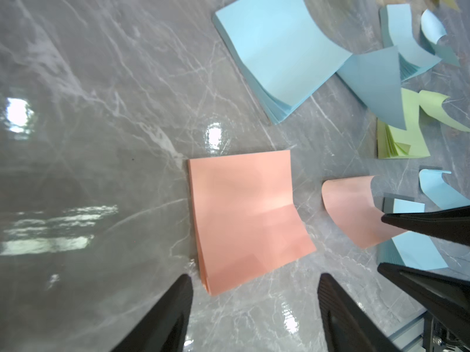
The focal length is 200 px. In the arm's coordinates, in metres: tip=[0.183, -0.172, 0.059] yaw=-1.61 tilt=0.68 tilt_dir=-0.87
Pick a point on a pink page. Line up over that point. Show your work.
Pink page: pixel (252, 235)
Where the gripper would land: (231, 258)
Error right in the picture ≈ 0.017 m
Error up in the picture ≈ 0.009 m
Picture right, in the arm's axes = (cos(yaw), sin(yaw)) = (cos(-1.61), sin(-1.61)) = (-0.039, -0.999)
Picture up, in the arm's axes = (-sin(yaw), cos(yaw)) = (0.999, -0.039)
Move = error right × picture right + error up × picture up = 0.017 × (-0.039, -0.999) + 0.009 × (0.999, -0.039) = (0.008, -0.017) m
New position = tip + move = (0.183, -0.172) + (0.008, -0.017) = (0.191, -0.189) m
Distance to move = √(0.008² + (-0.017)²) = 0.019 m
Lined up already (within 0.02 m)? 0.019 < 0.02, so yes
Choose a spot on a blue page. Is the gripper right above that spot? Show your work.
Blue page: pixel (440, 192)
Where the gripper would land: (231, 258)
Error right in the picture ≈ 0.328 m
Error up in the picture ≈ 0.016 m
Picture right, in the arm's axes = (cos(yaw), sin(yaw)) = (cos(-1.61), sin(-1.61)) = (-0.039, -0.999)
Picture up, in the arm's axes = (-sin(yaw), cos(yaw)) = (0.999, -0.039)
Move = error right × picture right + error up × picture up = 0.328 × (-0.039, -0.999) + 0.016 × (0.999, -0.039) = (0.003, -0.328) m
New position = tip + move = (0.183, -0.172) + (0.003, -0.328) = (0.186, -0.500) m
Distance to move = √(0.003² + (-0.328)²) = 0.328 m
Lined up (within 0.02 m)? 0.328 ≥ 0.02, so no
